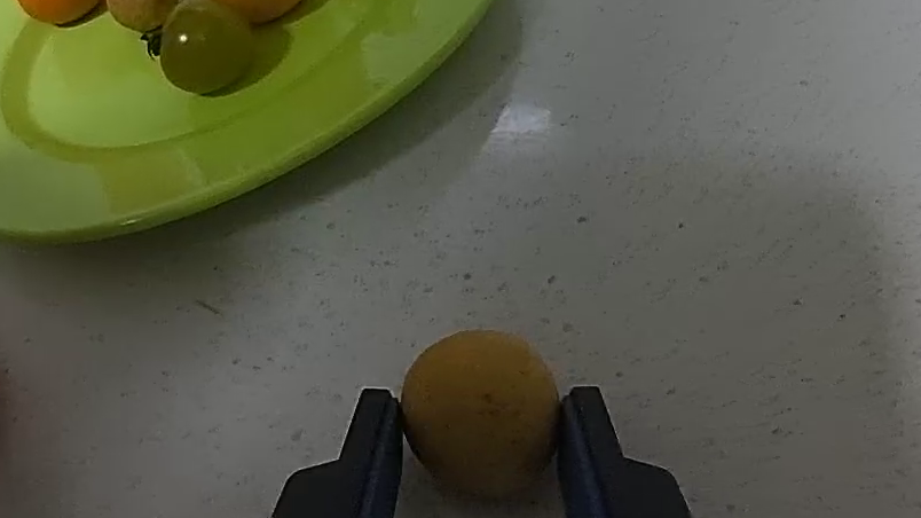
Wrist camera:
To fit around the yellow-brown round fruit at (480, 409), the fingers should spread 2.5 centimetres.
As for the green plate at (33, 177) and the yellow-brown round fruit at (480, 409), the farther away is the green plate.
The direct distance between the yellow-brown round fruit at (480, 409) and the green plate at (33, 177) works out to 14.4 centimetres.
